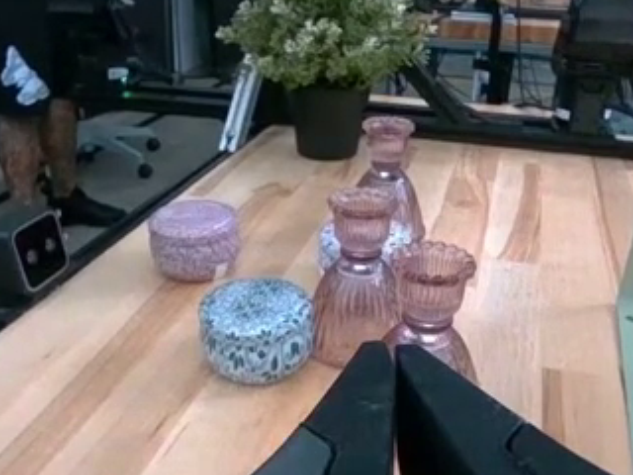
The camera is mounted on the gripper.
Prompt: Relative to the squat round pink-lilac patterned holder located at x=194, y=228, is the camera's pointing error a rightward one?
Response: yes

Prompt: Which way does the squat round pink-lilac patterned holder located at x=194, y=228 travel if it's shoved inward, toward the photo's middle, right or left?
Response: right

